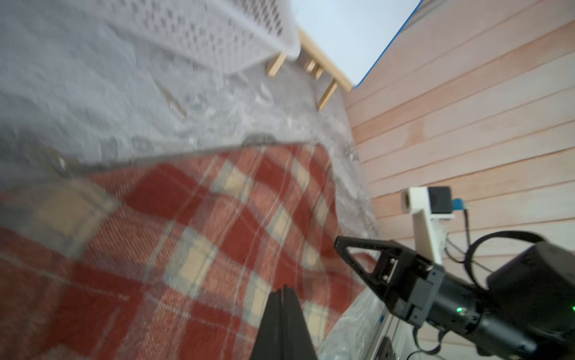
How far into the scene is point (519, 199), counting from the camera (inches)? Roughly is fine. Somewhere near 19 inches.
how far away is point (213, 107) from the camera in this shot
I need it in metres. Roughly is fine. It's about 0.26 metres away.
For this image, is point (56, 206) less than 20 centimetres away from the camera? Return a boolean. true
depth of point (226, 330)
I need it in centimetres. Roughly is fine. Somewhere near 17 centimetres.
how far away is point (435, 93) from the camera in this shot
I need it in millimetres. The depth is 556 millimetres.
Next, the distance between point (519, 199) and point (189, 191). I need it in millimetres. Just about 711 millimetres.
